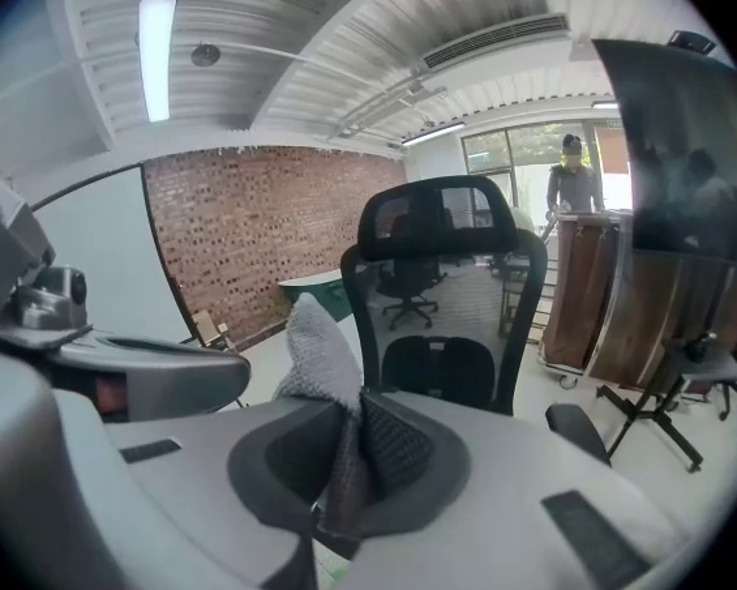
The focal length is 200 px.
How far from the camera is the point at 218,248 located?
5.769 ft

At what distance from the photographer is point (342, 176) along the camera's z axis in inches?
108.46

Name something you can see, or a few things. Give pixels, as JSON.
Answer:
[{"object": "grey knitted cloth", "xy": [317, 351]}]

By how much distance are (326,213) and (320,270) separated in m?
0.841

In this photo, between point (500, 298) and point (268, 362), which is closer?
point (500, 298)

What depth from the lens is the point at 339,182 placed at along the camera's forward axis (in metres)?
2.730

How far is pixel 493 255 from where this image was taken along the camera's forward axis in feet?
1.197

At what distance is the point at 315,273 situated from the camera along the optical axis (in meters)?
2.651

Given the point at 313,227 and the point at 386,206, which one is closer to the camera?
the point at 386,206

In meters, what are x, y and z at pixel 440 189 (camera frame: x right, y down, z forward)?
(0.148, -0.212, 0.361)

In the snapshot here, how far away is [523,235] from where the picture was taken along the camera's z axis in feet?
1.080

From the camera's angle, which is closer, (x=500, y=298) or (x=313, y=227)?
(x=500, y=298)

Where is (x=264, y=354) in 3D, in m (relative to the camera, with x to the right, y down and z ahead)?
(-1.122, 0.651, 1.919)

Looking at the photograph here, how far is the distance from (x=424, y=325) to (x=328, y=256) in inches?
97.13

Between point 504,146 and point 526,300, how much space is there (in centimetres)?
372.0

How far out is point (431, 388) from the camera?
52.0 cm

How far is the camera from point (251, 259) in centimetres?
202.8

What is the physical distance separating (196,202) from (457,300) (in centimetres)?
247.2
